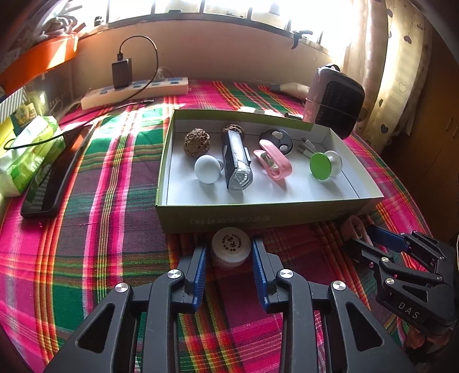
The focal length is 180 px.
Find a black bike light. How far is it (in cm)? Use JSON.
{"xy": [236, 160], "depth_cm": 15.3}
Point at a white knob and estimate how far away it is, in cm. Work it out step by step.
Position in the image: (206, 169)
Endpoints: (195, 163), (220, 175)
Apparent size = sqrt((220 - 195)^2 + (175 - 163)^2) = 28 px
Actual size ≈ 2.5 cm
Depth = focal length * actual size / apparent size = 180 * 2.5 / 28 = 16.1 cm
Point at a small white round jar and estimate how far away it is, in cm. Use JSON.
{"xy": [230, 250], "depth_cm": 11.0}
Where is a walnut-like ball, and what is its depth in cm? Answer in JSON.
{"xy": [196, 141], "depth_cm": 16.8}
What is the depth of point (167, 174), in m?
0.156
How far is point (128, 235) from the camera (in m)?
0.121
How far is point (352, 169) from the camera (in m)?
0.203
